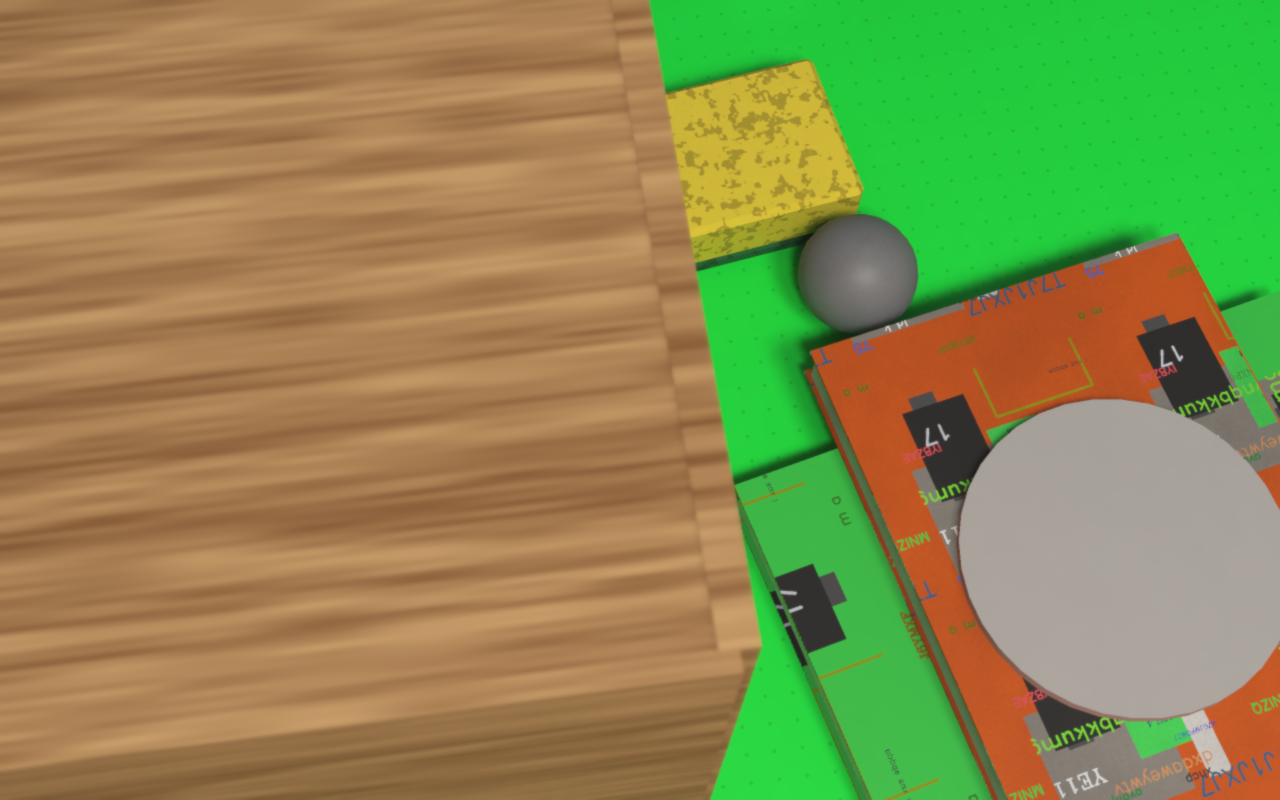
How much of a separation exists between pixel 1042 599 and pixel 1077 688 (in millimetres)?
29

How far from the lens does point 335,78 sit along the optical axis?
1.070ft

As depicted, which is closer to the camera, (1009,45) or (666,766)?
(666,766)

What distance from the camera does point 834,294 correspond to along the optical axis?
2.035 feet

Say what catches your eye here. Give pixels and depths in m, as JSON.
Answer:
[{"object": "ball", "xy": [858, 273], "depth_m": 0.616}]

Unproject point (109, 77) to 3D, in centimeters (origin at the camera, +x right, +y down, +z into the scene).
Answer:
(-9.0, -5.5, 32.4)

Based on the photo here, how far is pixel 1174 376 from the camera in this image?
612 millimetres

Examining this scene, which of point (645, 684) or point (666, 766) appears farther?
point (666, 766)

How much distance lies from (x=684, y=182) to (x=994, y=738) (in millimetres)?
208

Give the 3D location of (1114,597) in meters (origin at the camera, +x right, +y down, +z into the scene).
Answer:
(0.143, 0.060, 0.577)

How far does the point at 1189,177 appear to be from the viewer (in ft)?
2.23

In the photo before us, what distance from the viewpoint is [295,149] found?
1.051 ft

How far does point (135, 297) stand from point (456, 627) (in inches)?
3.01

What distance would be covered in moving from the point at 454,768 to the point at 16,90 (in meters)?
0.14

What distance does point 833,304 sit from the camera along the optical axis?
24.50 inches

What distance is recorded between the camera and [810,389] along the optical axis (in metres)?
0.64

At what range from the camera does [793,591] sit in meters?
0.59

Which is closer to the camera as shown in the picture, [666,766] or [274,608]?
[274,608]
